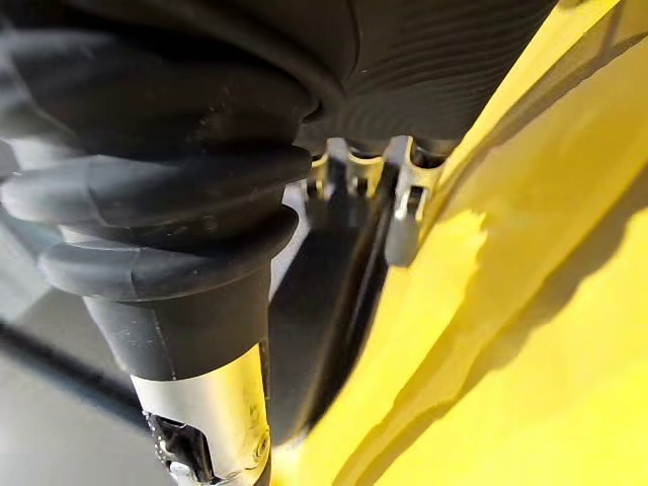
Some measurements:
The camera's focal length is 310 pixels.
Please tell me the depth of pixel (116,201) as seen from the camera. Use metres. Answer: 0.051
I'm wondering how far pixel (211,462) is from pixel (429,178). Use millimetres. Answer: 137
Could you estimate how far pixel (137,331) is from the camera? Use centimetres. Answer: 7.3
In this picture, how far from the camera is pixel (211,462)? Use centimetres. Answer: 9.8
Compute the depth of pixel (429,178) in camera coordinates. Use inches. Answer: 5.4
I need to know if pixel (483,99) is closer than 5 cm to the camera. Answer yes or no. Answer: No.
